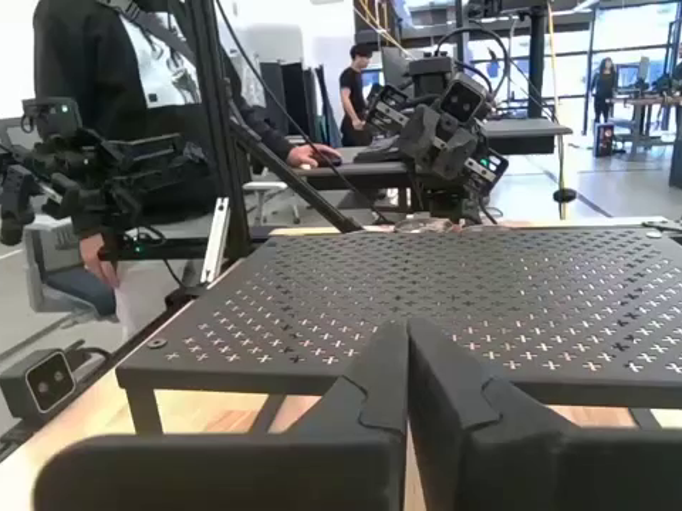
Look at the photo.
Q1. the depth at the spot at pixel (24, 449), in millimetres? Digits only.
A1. 387

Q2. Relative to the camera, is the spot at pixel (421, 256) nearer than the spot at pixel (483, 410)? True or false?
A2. False

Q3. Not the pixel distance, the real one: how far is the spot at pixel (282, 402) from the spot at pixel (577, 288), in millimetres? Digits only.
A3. 265

